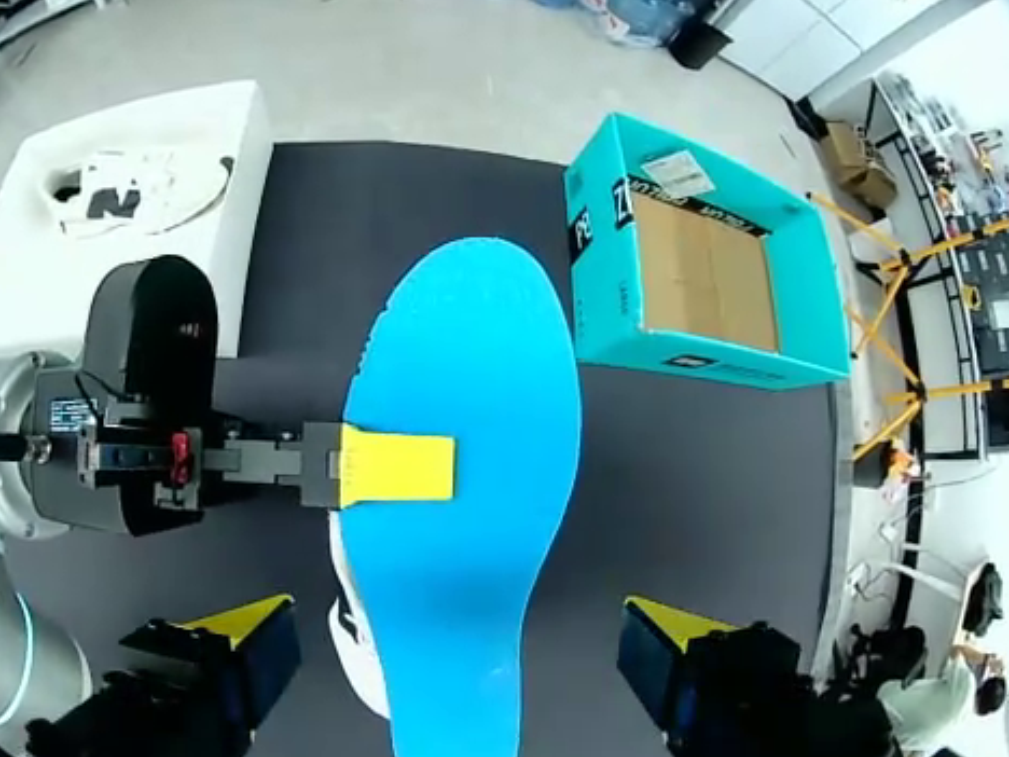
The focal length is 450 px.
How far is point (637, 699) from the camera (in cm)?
55.3
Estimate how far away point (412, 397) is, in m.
0.160
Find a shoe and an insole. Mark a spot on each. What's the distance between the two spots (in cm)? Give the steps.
Shoe: pixel (354, 665), depth ~ 43.7 cm
Insole: pixel (462, 535), depth ~ 16.1 cm
Offset across the image ~ 23.8 cm
Depth offset = 43.7 - 16.1 = 27.6 cm
Straight-line distance = sqrt(offset across the image**2 + depth offset**2) = sqrt(23.8**2 + 27.6**2) = 36.4 cm
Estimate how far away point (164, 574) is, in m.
0.444
